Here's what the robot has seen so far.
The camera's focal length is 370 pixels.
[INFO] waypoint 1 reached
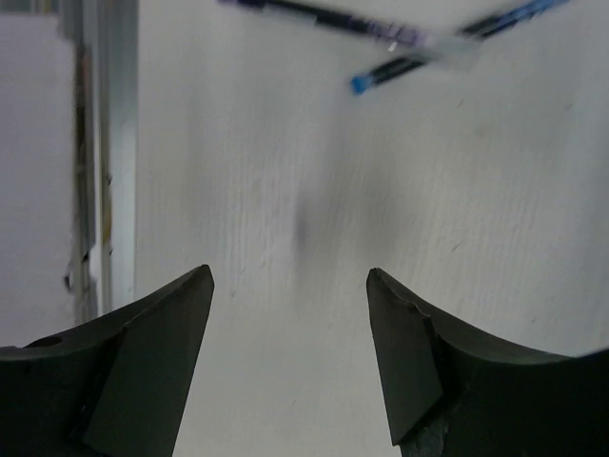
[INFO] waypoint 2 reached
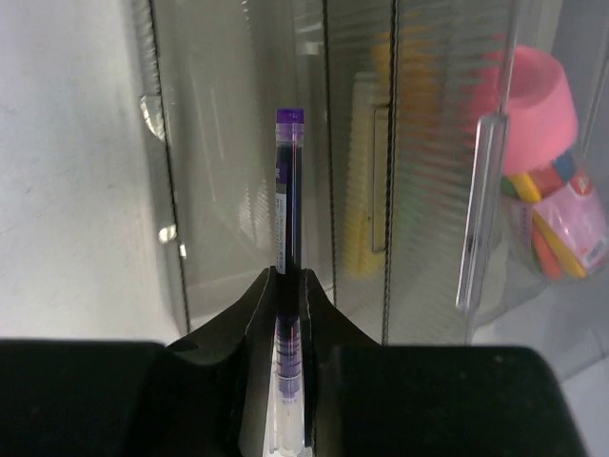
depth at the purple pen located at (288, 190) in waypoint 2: 12.8 cm.
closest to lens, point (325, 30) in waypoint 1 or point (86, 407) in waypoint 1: Point (86, 407) in waypoint 1.
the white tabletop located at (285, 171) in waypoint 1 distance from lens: 22.2 cm.
